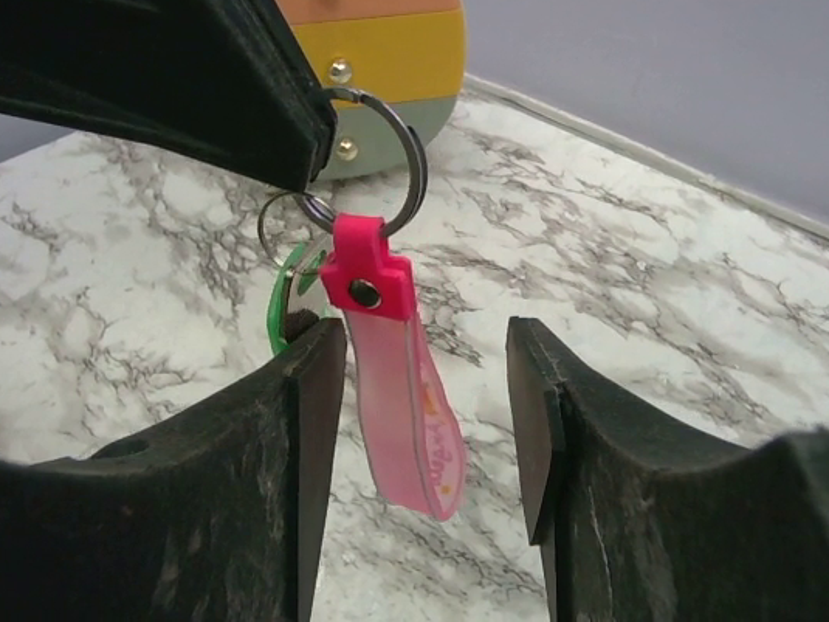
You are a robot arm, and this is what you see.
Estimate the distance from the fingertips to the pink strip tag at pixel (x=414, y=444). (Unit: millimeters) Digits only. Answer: 31
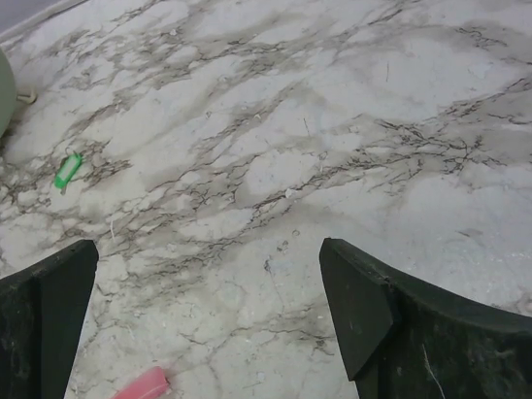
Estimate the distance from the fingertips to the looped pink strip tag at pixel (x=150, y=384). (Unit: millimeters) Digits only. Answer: 213
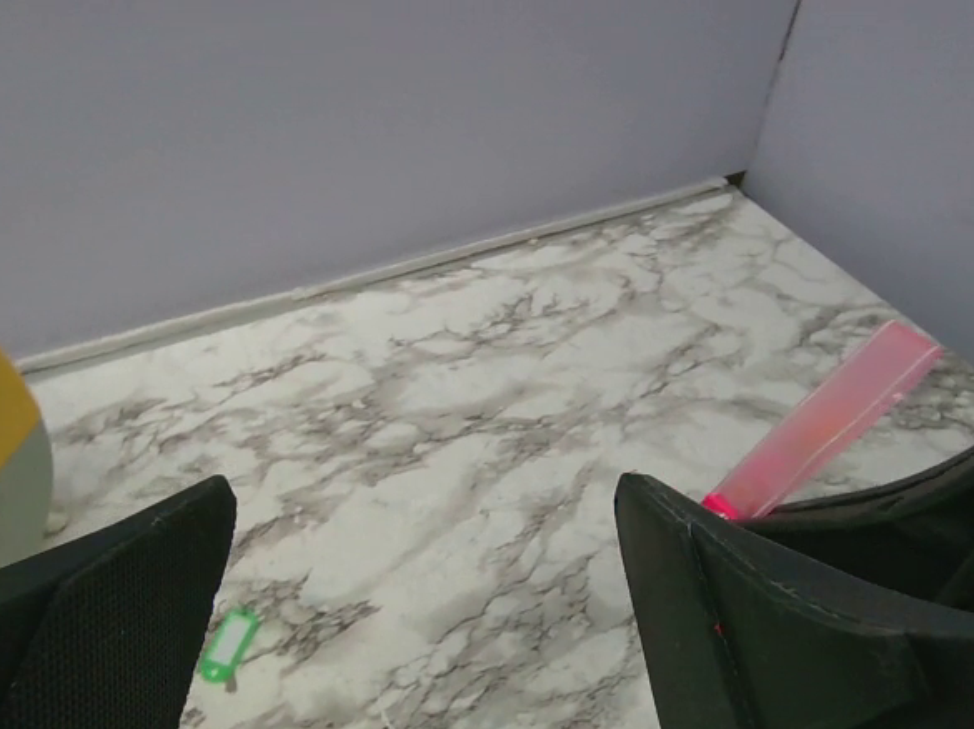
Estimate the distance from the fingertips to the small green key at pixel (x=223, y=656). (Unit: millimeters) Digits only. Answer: 330
